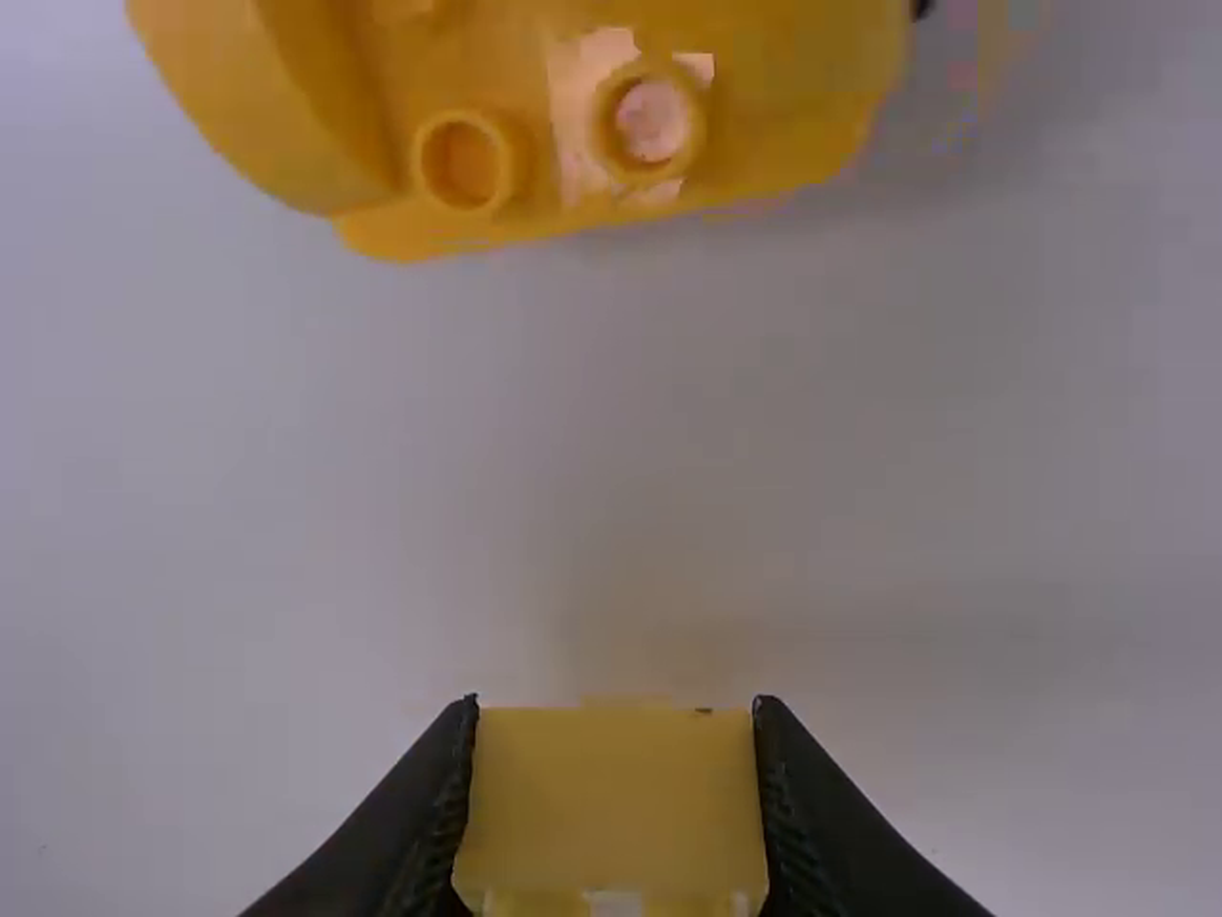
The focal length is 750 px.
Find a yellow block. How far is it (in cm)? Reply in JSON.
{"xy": [604, 803], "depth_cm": 7.9}
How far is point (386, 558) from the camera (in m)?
0.119
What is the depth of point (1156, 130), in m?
0.070
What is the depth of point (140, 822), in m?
0.183
